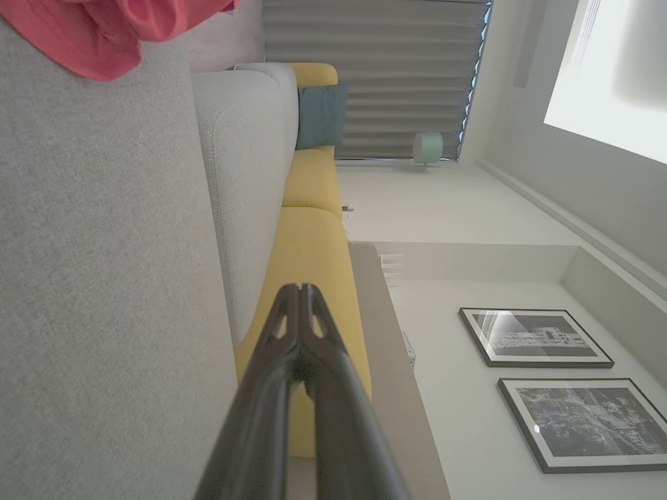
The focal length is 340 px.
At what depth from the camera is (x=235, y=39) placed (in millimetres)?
2076

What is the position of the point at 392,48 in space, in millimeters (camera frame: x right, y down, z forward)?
(555, -1929, 3378)

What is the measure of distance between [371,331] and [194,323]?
3.864 feet

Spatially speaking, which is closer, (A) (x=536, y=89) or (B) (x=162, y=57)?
(B) (x=162, y=57)

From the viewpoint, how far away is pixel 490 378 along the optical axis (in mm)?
1626

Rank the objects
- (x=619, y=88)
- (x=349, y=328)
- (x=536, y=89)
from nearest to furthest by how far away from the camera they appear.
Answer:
(x=349, y=328), (x=619, y=88), (x=536, y=89)

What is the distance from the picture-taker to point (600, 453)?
1.29m

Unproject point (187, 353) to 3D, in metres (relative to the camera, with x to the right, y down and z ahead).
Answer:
(-0.139, 0.099, 0.308)

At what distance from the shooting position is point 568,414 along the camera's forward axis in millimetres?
1439

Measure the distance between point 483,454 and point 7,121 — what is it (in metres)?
1.59

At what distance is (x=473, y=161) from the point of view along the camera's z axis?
397.4cm

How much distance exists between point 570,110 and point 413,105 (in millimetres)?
1405

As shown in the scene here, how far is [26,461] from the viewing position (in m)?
0.13

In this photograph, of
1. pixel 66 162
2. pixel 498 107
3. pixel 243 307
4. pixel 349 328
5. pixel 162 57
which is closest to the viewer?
pixel 66 162

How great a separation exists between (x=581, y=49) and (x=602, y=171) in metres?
0.99

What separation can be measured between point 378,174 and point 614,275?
2001 millimetres

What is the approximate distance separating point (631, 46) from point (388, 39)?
6.123 ft

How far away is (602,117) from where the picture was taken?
2.48 meters

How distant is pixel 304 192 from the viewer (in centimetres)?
187.1

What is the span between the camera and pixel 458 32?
11.059 feet

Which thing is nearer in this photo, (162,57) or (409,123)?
(162,57)

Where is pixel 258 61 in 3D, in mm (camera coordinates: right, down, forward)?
(-639, -1599, 2869)

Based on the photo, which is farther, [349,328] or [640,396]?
[640,396]
